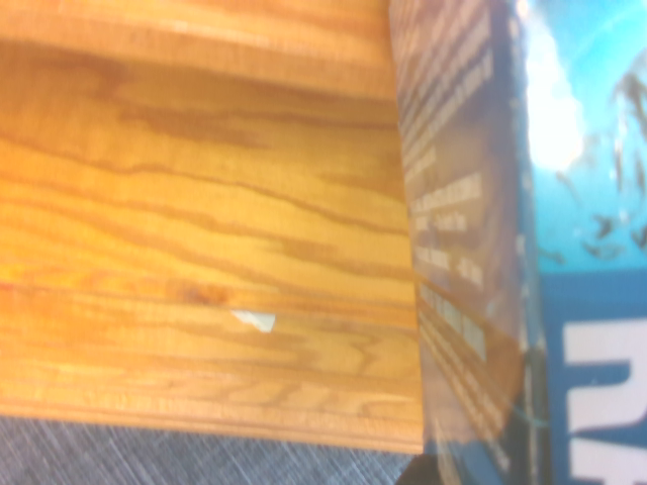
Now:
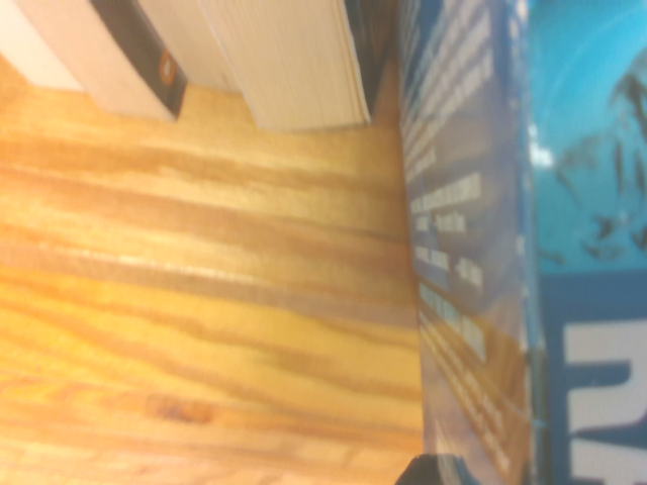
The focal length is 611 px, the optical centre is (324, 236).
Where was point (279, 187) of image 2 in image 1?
out of view
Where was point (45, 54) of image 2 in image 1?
out of view
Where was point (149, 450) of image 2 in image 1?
[174, 365]
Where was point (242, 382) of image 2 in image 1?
[252, 267]
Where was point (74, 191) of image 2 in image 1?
out of view
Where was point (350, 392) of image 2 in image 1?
[352, 274]
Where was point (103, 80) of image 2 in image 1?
out of view
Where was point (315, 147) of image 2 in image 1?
out of view
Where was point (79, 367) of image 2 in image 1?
[102, 256]
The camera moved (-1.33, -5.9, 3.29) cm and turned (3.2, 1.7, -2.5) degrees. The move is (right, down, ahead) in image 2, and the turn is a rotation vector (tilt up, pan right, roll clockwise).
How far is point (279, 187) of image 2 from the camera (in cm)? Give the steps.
In image 1: out of view, so can't triangulate
Depth by eye ≈ 17.1 cm
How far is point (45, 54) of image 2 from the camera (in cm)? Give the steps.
In image 1: out of view, so can't triangulate
Depth by eye ≈ 15.4 cm
